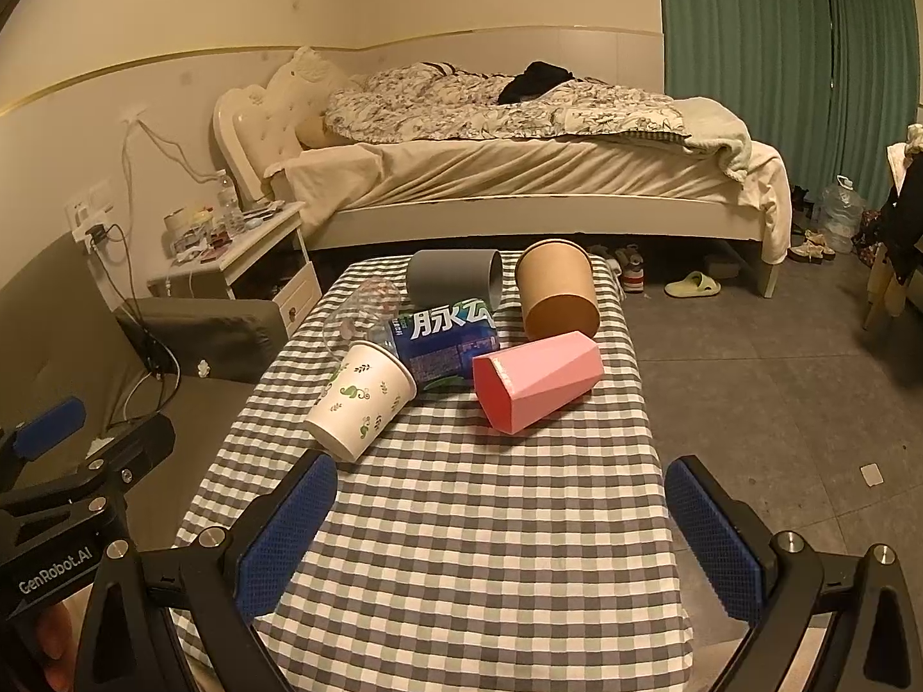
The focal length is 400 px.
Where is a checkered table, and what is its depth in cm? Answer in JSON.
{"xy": [477, 557], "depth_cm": 23.3}
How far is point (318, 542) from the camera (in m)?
0.239
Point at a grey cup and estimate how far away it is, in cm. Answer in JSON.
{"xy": [455, 277], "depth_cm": 42.6}
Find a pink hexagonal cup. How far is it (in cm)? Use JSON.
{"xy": [535, 379], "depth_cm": 28.9}
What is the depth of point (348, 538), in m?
0.243
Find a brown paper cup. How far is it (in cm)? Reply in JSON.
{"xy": [557, 288], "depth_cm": 36.0}
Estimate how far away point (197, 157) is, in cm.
99.5
